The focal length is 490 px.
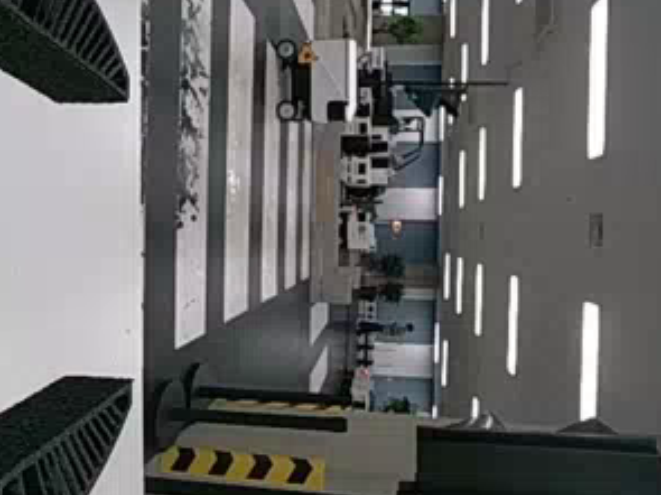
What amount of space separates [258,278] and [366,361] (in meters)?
10.483

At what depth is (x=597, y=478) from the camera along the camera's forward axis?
4.754ft

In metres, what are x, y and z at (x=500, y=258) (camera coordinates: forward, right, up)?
(7.074, 2.436, -0.159)

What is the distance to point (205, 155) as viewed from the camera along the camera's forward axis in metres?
2.758

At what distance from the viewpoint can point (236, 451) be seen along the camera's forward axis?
2.335 metres

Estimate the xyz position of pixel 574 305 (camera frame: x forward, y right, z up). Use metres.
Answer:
(4.280, 2.109, -0.504)

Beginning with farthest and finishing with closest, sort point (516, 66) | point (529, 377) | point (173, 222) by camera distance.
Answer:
point (516, 66) → point (529, 377) → point (173, 222)

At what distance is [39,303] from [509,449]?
1457 millimetres

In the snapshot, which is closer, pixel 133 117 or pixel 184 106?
pixel 133 117

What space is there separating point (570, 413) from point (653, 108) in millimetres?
2622

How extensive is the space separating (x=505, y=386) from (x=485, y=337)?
1460 mm

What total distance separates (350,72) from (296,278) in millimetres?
2376

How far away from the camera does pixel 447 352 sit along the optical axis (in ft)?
39.224

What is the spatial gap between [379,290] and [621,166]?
10441 mm

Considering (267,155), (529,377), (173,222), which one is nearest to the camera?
(173,222)

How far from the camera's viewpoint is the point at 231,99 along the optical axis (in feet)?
10.533

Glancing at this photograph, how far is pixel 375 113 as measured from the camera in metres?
9.649

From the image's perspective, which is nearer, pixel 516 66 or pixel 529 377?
pixel 529 377

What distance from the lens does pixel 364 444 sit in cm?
253.7

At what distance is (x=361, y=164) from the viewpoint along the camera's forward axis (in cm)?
917.4

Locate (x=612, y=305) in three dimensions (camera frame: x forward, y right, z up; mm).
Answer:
(3588, 2043, -422)

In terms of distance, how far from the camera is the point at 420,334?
13636 millimetres

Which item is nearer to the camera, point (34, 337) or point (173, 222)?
point (34, 337)
